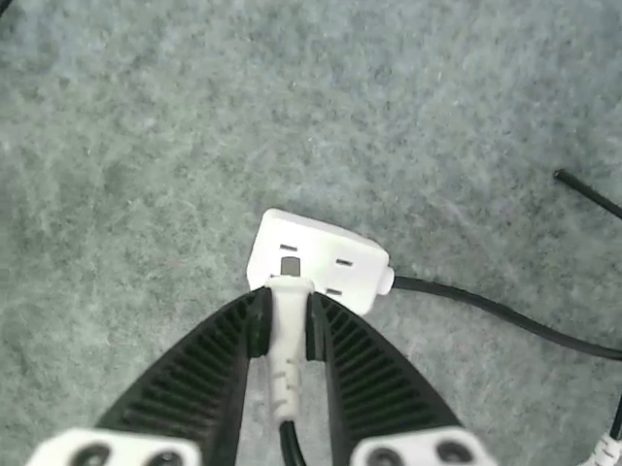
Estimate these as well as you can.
- line length the white plug at (287, 341) to the spot at pixel (36, 388): 0.14 metres
- farther item, the socket block at (316, 255) vs the white plug at (287, 341): The socket block
- depth reading for the spot at pixel (440, 432): 0.08 metres
